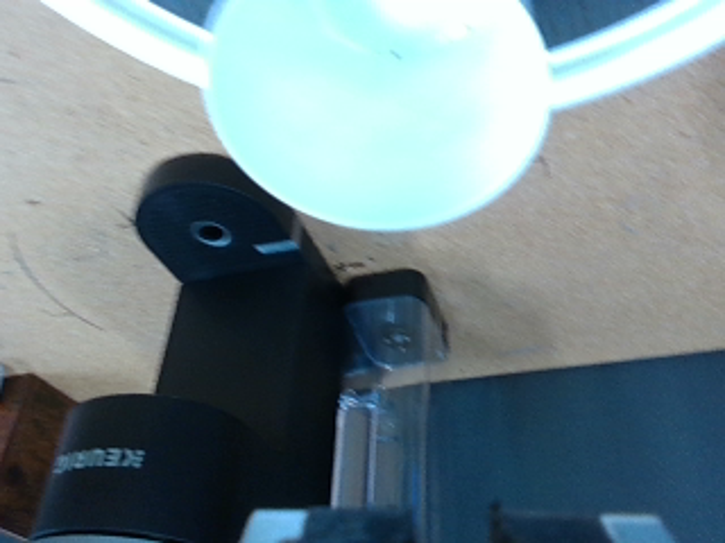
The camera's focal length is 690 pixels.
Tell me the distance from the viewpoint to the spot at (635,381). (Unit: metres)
0.712 m
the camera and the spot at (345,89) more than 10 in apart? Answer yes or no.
no
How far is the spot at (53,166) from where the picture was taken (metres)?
0.535 m
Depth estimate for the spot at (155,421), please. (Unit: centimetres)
39.1 cm
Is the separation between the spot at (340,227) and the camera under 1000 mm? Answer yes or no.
yes
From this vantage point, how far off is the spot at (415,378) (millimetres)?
565 mm
